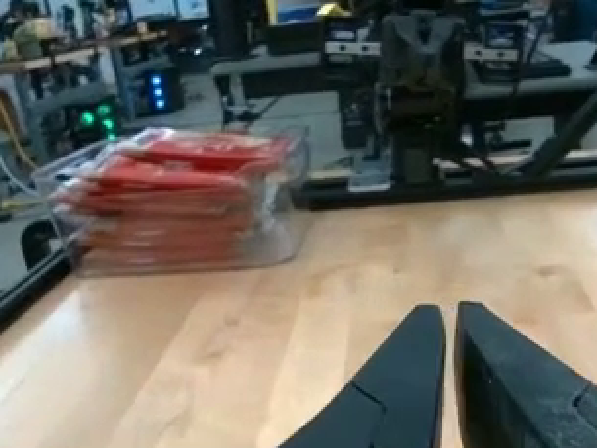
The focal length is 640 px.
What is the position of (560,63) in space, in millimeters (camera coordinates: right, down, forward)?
(448, -275, 1032)

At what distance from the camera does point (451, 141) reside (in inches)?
29.79

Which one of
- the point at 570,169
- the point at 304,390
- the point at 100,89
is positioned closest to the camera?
the point at 304,390

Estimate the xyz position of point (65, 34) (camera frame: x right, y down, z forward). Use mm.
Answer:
(-1674, -1390, 4950)

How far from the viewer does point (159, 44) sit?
5213 mm

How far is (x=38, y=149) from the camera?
462.3 centimetres

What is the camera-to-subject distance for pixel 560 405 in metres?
0.065

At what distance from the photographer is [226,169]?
24.60 inches

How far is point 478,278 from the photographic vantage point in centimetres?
53.1

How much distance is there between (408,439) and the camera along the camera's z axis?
0.202 feet

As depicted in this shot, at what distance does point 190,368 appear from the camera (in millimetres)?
469

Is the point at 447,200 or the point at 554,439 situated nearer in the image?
the point at 554,439

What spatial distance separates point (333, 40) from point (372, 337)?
268 millimetres

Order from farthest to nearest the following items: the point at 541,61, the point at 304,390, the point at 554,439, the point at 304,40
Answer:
1. the point at 304,40
2. the point at 541,61
3. the point at 304,390
4. the point at 554,439

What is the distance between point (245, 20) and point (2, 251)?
2.715m

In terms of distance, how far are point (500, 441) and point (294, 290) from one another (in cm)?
49.1

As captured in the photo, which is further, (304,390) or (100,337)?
(100,337)

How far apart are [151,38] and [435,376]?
5326 mm

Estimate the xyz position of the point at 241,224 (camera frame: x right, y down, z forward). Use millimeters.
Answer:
(-52, 0, 633)

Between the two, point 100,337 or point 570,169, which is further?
point 570,169

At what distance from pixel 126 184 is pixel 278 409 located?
0.976 feet

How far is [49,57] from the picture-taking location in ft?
15.202

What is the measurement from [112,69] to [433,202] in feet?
15.596
